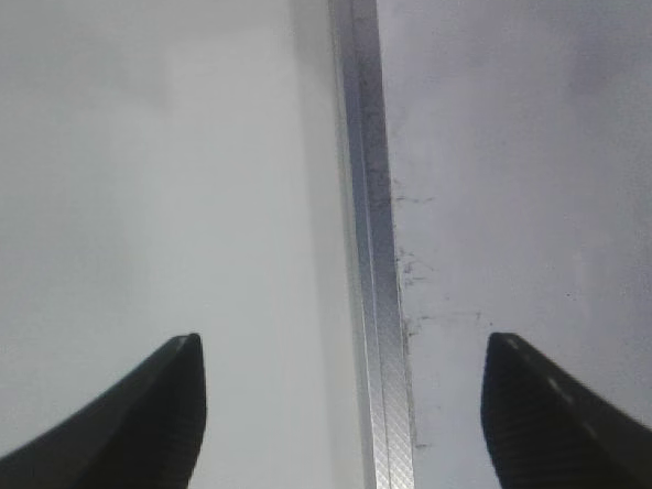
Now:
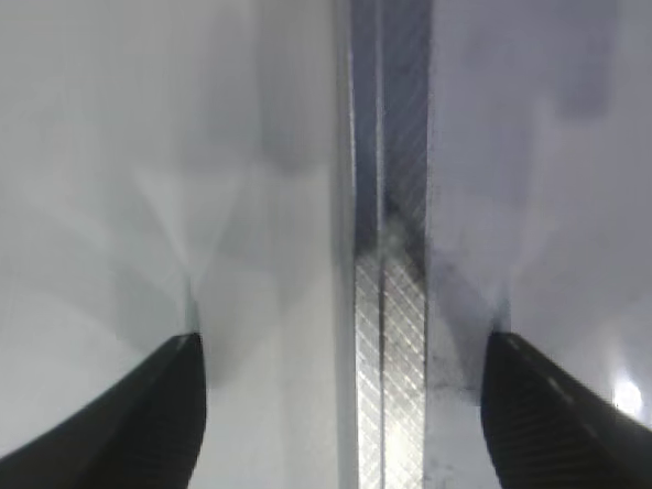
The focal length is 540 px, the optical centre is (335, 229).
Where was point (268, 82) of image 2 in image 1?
[298, 37]
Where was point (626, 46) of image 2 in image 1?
[482, 18]
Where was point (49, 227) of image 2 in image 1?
[185, 114]
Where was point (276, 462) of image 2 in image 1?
[307, 269]
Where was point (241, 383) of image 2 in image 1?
[286, 212]
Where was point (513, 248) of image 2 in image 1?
[437, 129]
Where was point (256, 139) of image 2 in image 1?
[292, 66]
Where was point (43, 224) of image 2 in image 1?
[183, 112]
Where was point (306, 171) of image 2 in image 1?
[319, 84]
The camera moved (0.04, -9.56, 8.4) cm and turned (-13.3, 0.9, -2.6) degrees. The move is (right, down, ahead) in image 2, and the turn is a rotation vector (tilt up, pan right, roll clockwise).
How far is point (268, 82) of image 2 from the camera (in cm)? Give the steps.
Match in image 1: (298, 37)
Lens distortion: small
With the camera's turn undone = (298, 37) rotated by (13.3, -0.9, 2.6) degrees = (297, -122)
Shift in y = -122 − 82 = -204 px
Pixels from centre = -122 − 229 = -351 px
Depth = (focal length × move down − pixels from centre × move ahead) ÷ shift = (540 × (-9.56) − (-351) × 8.4) ÷ (-204) = (-5162.4 − (-2948.4)) ÷ (-204) = -2214 ÷ (-204) = 10.9 cm
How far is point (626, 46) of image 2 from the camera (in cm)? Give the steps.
Match in image 1: (482, 18)
Lens distortion: small
With the camera's turn undone = (482, 18) rotated by (13.3, -0.9, 2.6) degrees = (505, -135)
Shift in y = -135 − 46 = -181 px
Pixels from centre = -135 − 229 = -364 px
Depth = (focal length × move down − pixels from centre × move ahead) ÷ shift = (540 × (-9.56) − (-364) × 8.4) ÷ (-181) = (-5162.4 − (-3057.6)) ÷ (-181) = -2104.8 ÷ (-181) = 11.6 cm
